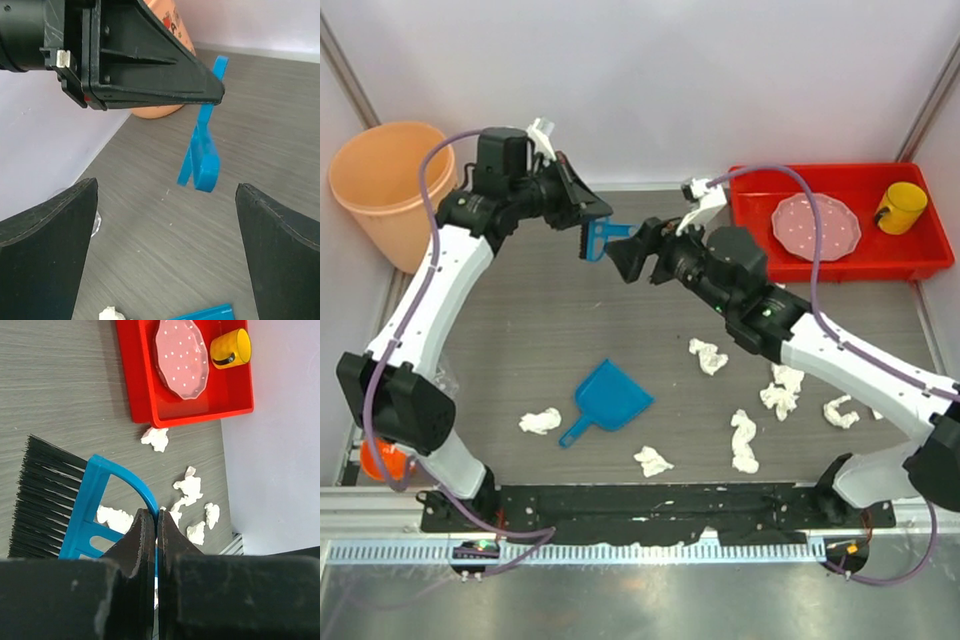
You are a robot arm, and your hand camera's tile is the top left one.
From the camera's point of view, is the spot at pixel (211, 160) or the spot at pixel (304, 99) farther away?

the spot at pixel (304, 99)

What is the distance between the camera and the brush handle at (202, 160) in centimeters?

13.8 cm

Find the distance between the spot at pixel (234, 26) and the brush handle at (202, 160). Use centimeters.

63.0 cm

Estimate how far from the lens the spot at pixel (122, 20) is. Use centimeters.

18.0 cm

Does the spot at pixel (124, 289) fall at a range of less than 100 cm from the camera? Write 1 for yes and 0 for no.

1

How much greater is the camera distance to the spot at pixel (234, 26) than to the spot at pixel (295, 297) in centimeters?

58.7 cm

